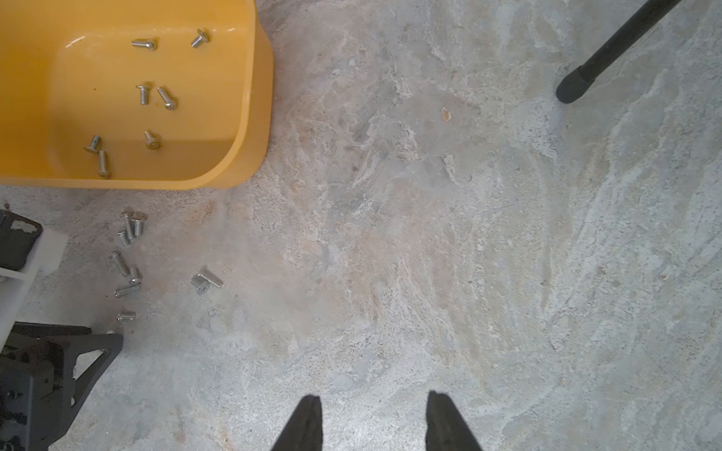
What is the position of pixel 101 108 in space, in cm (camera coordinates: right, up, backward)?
(-24.7, 10.6, -34.2)

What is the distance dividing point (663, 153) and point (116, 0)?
465 mm

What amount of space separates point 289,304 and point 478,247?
16.3 cm

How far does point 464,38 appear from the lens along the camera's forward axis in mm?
290

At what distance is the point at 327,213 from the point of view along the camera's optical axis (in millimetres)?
304

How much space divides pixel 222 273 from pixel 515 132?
0.273 metres

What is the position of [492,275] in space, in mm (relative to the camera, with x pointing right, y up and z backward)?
(105, -37, -279)

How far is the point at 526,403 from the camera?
27.0 cm

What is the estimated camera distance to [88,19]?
0.330 m

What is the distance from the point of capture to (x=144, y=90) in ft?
1.078

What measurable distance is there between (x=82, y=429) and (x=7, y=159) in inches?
9.03

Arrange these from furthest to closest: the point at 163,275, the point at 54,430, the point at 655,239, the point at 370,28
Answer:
1. the point at 163,275
2. the point at 370,28
3. the point at 655,239
4. the point at 54,430

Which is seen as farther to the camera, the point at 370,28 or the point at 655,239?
the point at 370,28

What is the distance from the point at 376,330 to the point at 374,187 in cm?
11.0

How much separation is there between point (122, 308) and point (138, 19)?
0.810 feet

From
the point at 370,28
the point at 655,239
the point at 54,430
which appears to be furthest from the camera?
the point at 370,28

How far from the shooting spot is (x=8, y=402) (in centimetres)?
22.4

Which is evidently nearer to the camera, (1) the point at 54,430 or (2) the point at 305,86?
(1) the point at 54,430

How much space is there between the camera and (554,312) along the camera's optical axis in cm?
27.0

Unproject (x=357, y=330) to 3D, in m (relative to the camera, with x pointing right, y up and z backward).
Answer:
(-0.002, -0.080, -0.294)

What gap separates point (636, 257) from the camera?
262 millimetres

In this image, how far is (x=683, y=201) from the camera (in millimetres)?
258

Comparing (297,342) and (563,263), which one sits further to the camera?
(297,342)
